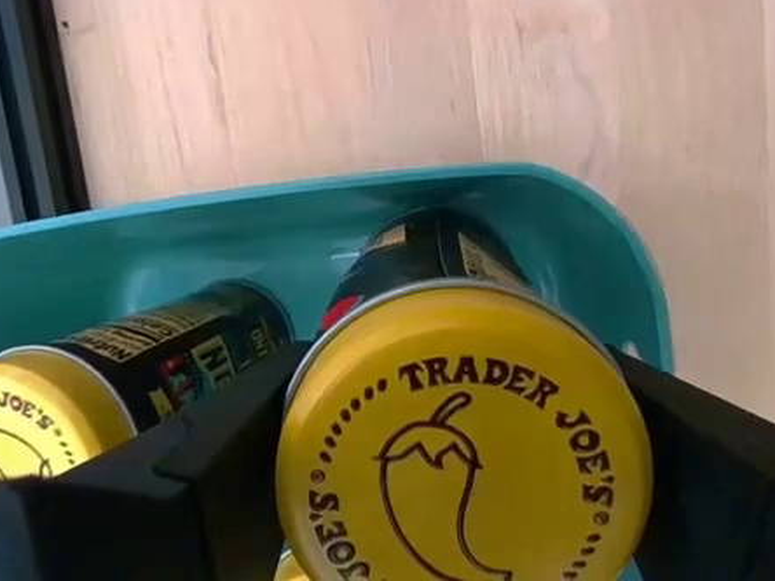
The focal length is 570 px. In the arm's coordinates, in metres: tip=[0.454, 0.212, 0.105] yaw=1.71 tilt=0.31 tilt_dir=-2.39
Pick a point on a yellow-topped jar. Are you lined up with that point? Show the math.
Yellow-topped jar: pixel (458, 433)
Going straight down, the gripper lands at: (449, 370)
Error right in the picture ≈ 0.006 m
Error up in the picture ≈ 0.003 m
Picture right, in the arm's axes = (cos(yaw), sin(yaw)) = (cos(1.71), sin(1.71)) = (-0.139, 0.990)
Picture up, in the arm's axes = (-sin(yaw), cos(yaw)) = (-0.990, -0.139)
Move = error right × picture right + error up × picture up = 0.006 × (-0.139, 0.990) + 0.003 × (-0.990, -0.139) = (-0.004, 0.006) m
New position = tip + move = (0.454, 0.212) + (-0.004, 0.006) = (0.450, 0.218) m
Distance to move = √((-0.004)² + 0.006²) = 0.007 m
Lined up (within 0.02 m)? 0.007 < 0.02, so yes
